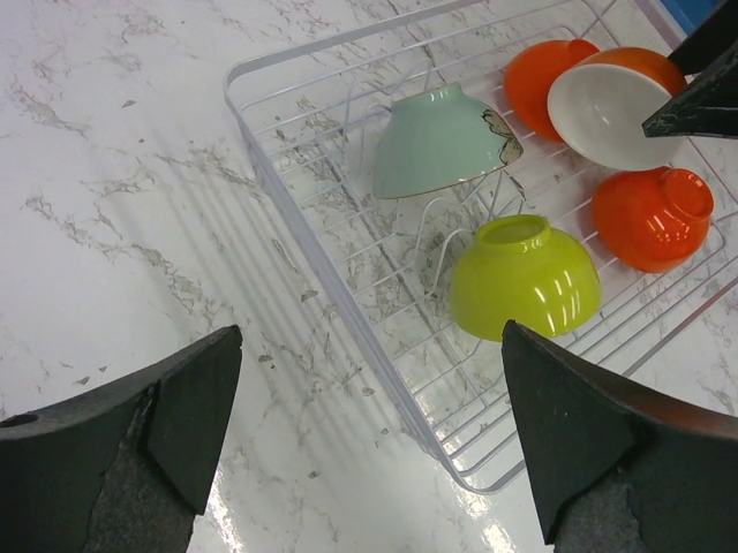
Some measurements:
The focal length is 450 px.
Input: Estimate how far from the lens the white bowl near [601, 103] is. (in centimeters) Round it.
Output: It's about 37 centimeters away.
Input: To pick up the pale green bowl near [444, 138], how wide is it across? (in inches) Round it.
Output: roughly 4 inches
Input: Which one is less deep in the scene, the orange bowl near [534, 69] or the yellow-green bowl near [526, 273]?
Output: Closer: the yellow-green bowl
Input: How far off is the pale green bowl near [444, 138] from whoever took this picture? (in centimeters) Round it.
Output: Depth: 31 centimeters.
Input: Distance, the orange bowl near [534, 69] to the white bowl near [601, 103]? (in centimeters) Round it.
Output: About 10 centimeters.
